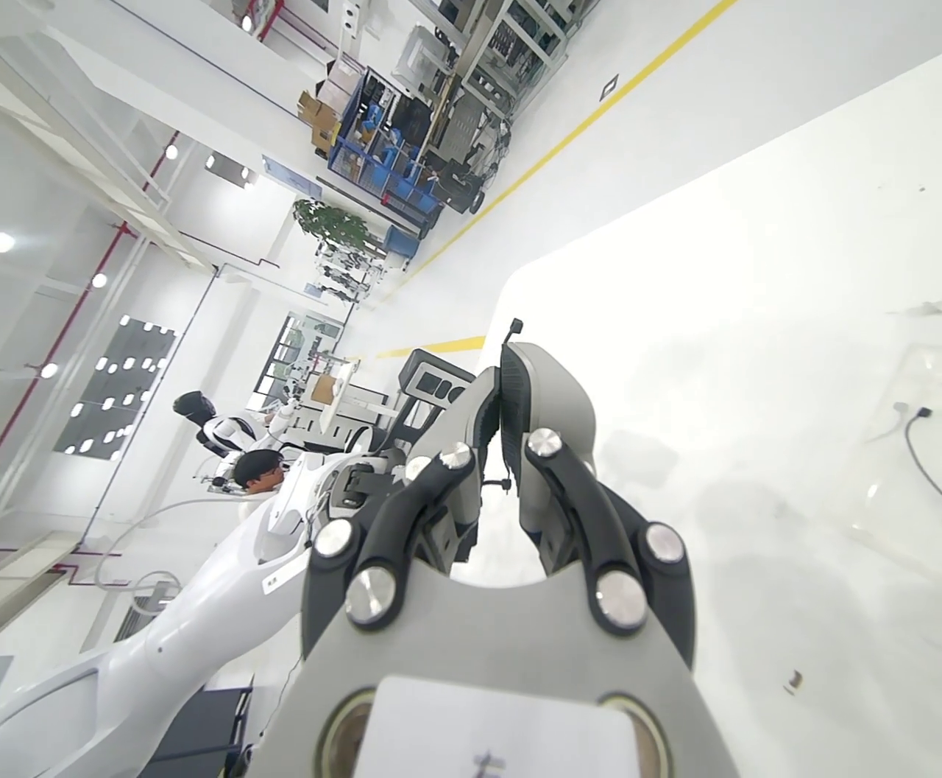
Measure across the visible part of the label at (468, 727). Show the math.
True size ≈ 3.5 cm
Edge pixels: (367, 727), (632, 727)
Size in pixels = 632 - 367 = 265 px
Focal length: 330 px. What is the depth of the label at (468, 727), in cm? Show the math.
Distance from the camera = focal length · true size / size in pixels = 330 · 3.5 / 265 = 4.4 cm
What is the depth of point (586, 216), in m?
1.756
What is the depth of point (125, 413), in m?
4.899
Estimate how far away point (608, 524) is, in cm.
6.9
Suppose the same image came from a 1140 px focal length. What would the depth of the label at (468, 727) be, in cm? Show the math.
Distance from the camera = focal length · true size / size in pixels = 1140 · 3.5 / 265 = 15.1 cm
